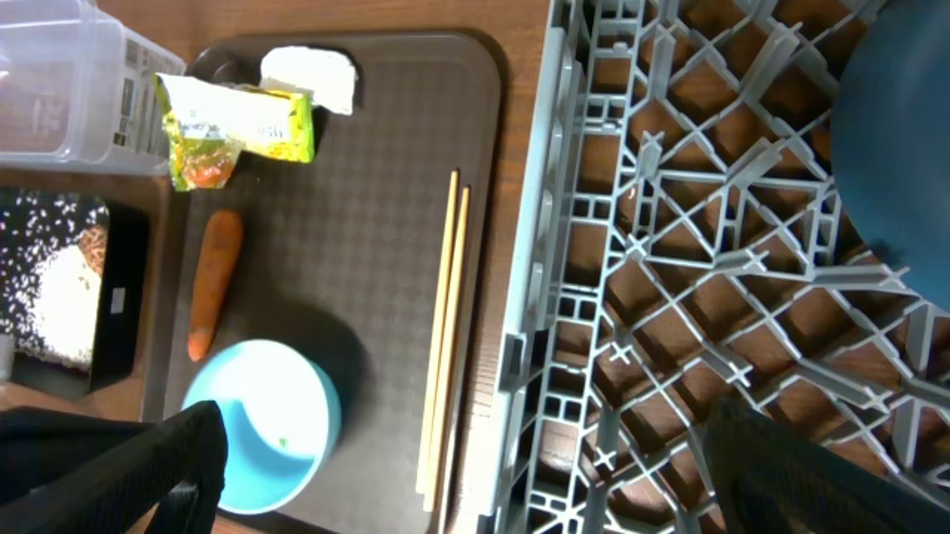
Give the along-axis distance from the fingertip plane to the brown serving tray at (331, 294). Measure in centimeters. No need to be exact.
About 27cm.
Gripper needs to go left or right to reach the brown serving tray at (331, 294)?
For the brown serving tray at (331, 294), it's left.
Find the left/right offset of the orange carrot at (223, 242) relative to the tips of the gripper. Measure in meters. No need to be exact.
About 0.21m to the left.
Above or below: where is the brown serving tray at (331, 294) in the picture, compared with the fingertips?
In the picture, the brown serving tray at (331, 294) is above the fingertips.
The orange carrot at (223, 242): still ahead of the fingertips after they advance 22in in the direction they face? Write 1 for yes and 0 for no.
0
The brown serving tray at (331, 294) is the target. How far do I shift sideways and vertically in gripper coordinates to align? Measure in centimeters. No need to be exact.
It's 11cm to the left and 11cm down.
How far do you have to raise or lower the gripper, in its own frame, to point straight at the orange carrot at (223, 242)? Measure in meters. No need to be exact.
Go 0.08m down.
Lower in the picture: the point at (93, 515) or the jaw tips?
The point at (93, 515) is lower in the picture.
